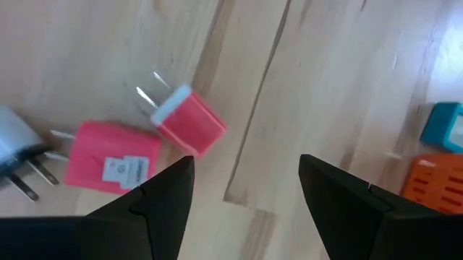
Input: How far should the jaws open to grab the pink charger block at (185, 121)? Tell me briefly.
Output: The width of the pink charger block at (185, 121) is 3.7 centimetres.
